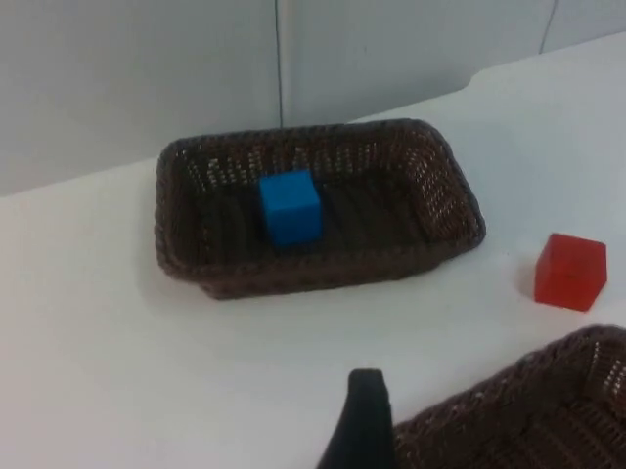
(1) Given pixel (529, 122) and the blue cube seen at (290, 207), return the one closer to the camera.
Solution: Closer: the blue cube seen at (290, 207)
